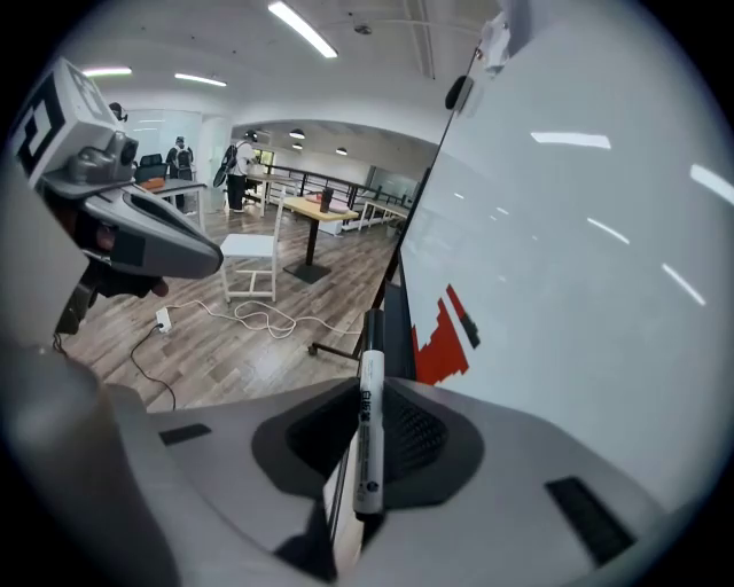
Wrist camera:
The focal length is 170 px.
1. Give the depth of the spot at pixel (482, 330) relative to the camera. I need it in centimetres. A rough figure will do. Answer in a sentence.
In this image, the depth of the spot at pixel (482, 330) is roughly 13 centimetres.
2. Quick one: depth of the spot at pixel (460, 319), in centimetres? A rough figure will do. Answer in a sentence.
The distance from the camera to the spot at pixel (460, 319) is 16 centimetres.
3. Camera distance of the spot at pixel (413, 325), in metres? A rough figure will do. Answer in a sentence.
Along the camera's viewing axis, the spot at pixel (413, 325) is 0.28 metres out.
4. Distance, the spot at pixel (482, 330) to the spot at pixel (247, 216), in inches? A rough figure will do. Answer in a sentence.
Measured point to point, the spot at pixel (482, 330) and the spot at pixel (247, 216) are 146 inches apart.
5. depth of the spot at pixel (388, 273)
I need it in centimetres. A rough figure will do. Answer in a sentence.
From where the picture was taken, the spot at pixel (388, 273) is about 75 centimetres away.
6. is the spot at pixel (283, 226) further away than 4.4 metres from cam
No
